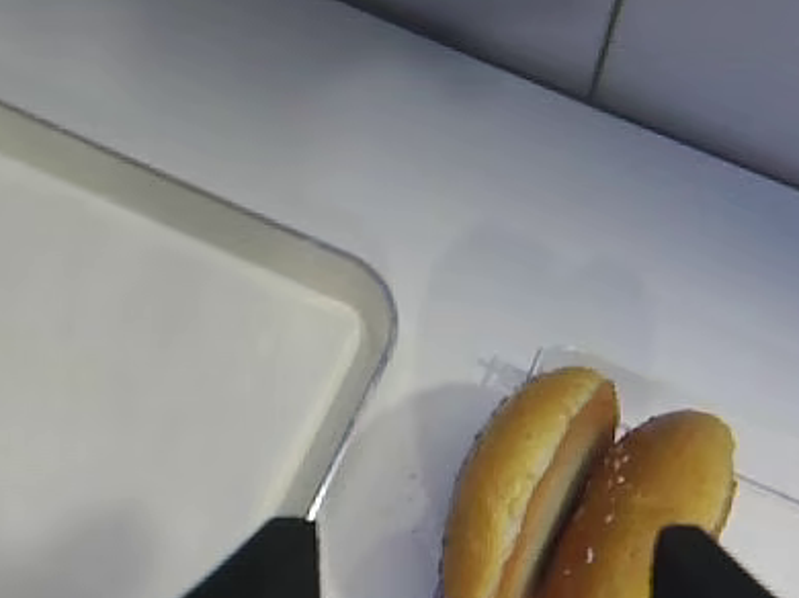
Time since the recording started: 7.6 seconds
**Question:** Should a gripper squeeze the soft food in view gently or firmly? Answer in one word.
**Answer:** Gently

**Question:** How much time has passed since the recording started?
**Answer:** 7.6 seconds

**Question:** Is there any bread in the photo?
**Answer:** Yes, there is.

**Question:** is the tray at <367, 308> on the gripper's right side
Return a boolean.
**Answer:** False

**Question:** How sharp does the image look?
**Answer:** The image is somewhat soft and blurry, with little fine detail.

